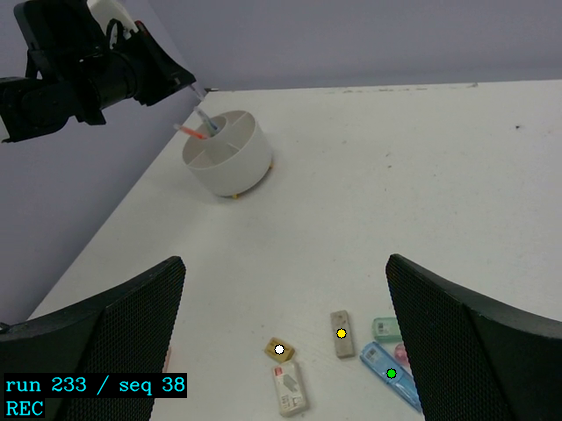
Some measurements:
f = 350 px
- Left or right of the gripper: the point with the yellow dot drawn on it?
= right
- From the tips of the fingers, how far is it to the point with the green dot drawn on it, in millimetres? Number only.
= 284
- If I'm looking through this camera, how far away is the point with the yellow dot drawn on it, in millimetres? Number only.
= 412
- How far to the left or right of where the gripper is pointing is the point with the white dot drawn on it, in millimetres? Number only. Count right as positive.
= -9
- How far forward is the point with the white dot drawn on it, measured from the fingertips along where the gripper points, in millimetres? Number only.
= 64
